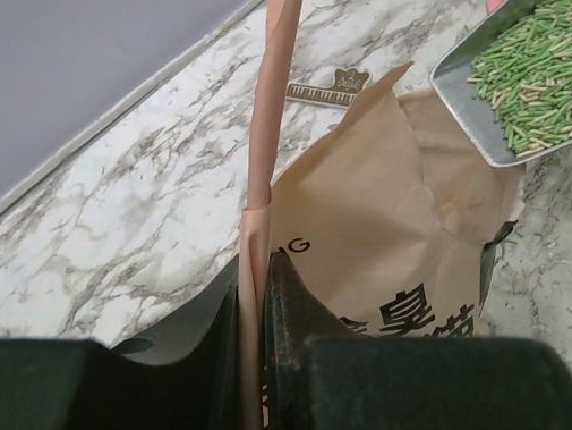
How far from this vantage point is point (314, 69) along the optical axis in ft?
1.719

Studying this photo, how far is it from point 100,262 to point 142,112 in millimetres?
218

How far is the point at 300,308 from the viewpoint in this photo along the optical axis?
9.5cm

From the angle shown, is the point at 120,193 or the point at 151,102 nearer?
the point at 120,193

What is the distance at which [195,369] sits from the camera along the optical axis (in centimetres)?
6.5

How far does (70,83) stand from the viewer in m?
0.570

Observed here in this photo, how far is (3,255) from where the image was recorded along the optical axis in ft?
1.730

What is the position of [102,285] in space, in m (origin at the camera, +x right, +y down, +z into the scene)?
(-0.190, 0.073, 0.457)

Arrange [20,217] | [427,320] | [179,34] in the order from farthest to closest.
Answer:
[179,34]
[20,217]
[427,320]

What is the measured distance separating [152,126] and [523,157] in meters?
0.476

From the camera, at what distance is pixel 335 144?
0.139 meters

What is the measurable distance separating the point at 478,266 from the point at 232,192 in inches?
12.90

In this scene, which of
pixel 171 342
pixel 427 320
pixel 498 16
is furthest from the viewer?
pixel 498 16

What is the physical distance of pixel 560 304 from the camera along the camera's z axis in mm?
319

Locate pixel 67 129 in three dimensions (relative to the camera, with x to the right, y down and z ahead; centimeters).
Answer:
(-30.0, -11.7, 60.1)

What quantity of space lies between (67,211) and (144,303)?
18.7 cm

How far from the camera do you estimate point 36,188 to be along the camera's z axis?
0.578 metres

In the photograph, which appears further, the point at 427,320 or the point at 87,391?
the point at 427,320

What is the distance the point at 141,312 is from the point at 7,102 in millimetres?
327

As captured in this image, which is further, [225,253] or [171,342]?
[225,253]

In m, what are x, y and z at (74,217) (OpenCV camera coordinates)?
(-0.252, 0.003, 0.523)

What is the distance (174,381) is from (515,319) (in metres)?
0.329

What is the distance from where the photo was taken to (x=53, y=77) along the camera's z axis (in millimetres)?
552
